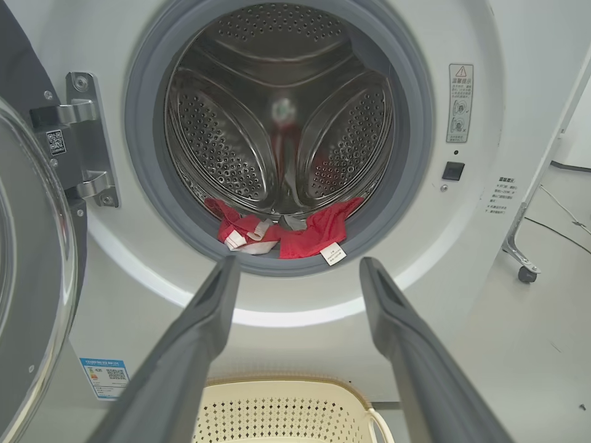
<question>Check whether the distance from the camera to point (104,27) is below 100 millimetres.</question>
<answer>no</answer>
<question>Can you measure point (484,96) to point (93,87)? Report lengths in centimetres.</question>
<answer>about 40.1 centimetres</answer>
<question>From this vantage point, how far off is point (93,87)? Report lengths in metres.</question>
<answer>about 0.306 metres</answer>
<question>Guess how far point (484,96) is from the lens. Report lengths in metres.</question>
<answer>about 0.314 metres</answer>
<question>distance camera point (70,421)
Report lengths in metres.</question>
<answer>about 0.484 metres</answer>
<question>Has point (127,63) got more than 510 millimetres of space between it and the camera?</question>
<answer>no</answer>
